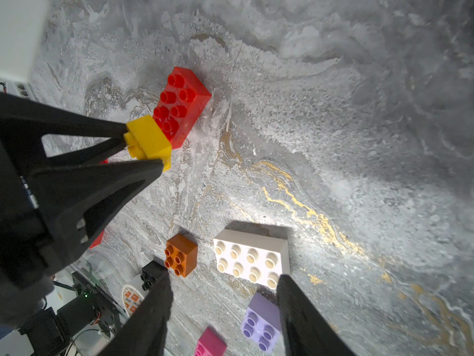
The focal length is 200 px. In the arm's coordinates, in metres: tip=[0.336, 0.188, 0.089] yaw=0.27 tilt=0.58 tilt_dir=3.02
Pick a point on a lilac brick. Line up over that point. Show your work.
Lilac brick: pixel (262, 329)
Going straight down, the gripper lands at: (280, 218)
Gap right in the picture ~ -0.005 m
Gap up in the picture ~ -0.095 m
Picture right, in the arm's axes = (cos(yaw), sin(yaw)) = (cos(0.27), sin(0.27)) = (0.964, 0.267)
Picture up, in the arm's axes = (-sin(yaw), cos(yaw)) = (-0.267, 0.964)
Move = gap right * picture right + gap up * picture up = -0.005 * (0.964, 0.267) + (-0.095) * (-0.267, 0.964) = (0.021, -0.093) m
New position = tip + move = (0.336, 0.188) + (0.021, -0.093) = (0.357, 0.095) m
Distance to move = sqrt(0.021**2 + (-0.093)**2) = 0.095 m
Lined up already (within 0.02 m)? 0.095 >= 0.02, so no
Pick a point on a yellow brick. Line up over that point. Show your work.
Yellow brick: pixel (149, 145)
Going straight down, the gripper lands at: (280, 218)
Gap right in the picture ~ -0.089 m
Gap up in the picture ~ 0.055 m
Picture right, in the arm's axes = (cos(yaw), sin(yaw)) = (cos(0.27), sin(0.27)) = (0.964, 0.267)
Picture up, in the arm's axes = (-sin(yaw), cos(yaw)) = (-0.267, 0.964)
Move = gap right * picture right + gap up * picture up = -0.089 * (0.964, 0.267) + 0.055 * (-0.267, 0.964) = (-0.100, 0.029) m
New position = tip + move = (0.336, 0.188) + (-0.100, 0.029) = (0.236, 0.217) m
Distance to move = sqrt((-0.100)**2 + 0.029**2) = 0.104 m
Lined up already (within 0.02 m)? 0.104 >= 0.02, so no
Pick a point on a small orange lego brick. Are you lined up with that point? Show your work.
Small orange lego brick: pixel (180, 251)
Going straight down, the gripper lands at: (280, 218)
Gap right in the picture ~ -0.102 m
Gap up in the picture ~ -0.057 m
Picture right, in the arm's axes = (cos(yaw), sin(yaw)) = (cos(0.27), sin(0.27)) = (0.964, 0.267)
Picture up, in the arm's axes = (-sin(yaw), cos(yaw)) = (-0.267, 0.964)
Move = gap right * picture right + gap up * picture up = -0.102 * (0.964, 0.267) + (-0.057) * (-0.267, 0.964) = (-0.083, -0.082) m
New position = tip + move = (0.336, 0.188) + (-0.083, -0.082) = (0.253, 0.106) m
Distance to move = sqrt((-0.083)**2 + (-0.082)**2) = 0.117 m
Lined up (within 0.02 m)? 0.117 >= 0.02, so no
